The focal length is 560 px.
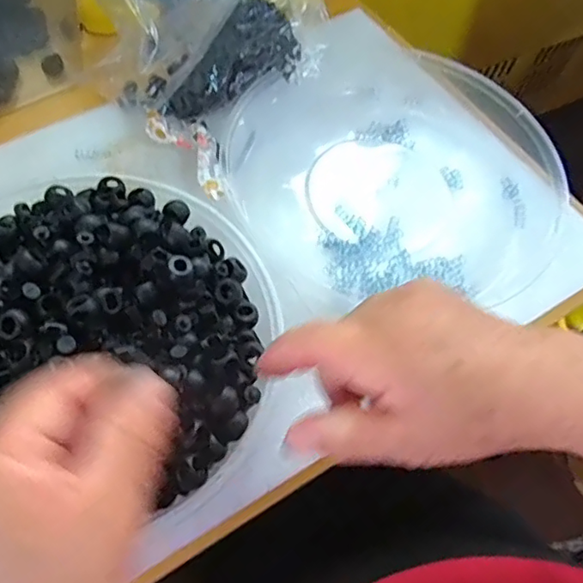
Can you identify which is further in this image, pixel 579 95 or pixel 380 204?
pixel 579 95

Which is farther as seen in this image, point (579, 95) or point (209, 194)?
point (579, 95)

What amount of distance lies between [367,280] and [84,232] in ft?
0.61

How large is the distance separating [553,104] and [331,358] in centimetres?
128.5

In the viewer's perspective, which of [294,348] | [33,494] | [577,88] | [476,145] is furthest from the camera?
[577,88]

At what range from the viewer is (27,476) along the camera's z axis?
16.8 centimetres

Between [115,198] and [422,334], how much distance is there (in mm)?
211

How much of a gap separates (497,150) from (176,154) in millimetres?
259

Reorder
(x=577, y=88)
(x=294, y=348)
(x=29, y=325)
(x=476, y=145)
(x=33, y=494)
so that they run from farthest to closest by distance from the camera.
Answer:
1. (x=577, y=88)
2. (x=476, y=145)
3. (x=29, y=325)
4. (x=294, y=348)
5. (x=33, y=494)

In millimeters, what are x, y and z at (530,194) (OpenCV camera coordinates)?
(178, -73, 440)

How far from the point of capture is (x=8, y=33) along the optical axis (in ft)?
1.60

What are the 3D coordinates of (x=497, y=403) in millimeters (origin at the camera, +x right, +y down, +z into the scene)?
(77, 42, 219)

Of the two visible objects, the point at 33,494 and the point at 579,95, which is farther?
the point at 579,95

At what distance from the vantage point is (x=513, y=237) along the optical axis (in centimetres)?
42.6

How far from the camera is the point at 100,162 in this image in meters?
0.42

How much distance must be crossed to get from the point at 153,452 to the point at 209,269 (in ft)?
0.50

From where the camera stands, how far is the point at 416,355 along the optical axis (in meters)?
0.21

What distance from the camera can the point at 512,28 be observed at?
1270 millimetres

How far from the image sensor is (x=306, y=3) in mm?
449

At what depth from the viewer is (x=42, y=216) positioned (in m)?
0.34

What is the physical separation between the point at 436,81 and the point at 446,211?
0.469 ft

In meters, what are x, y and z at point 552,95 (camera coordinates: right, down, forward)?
(0.565, -0.426, 1.282)

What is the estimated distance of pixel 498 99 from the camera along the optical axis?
0.45 m
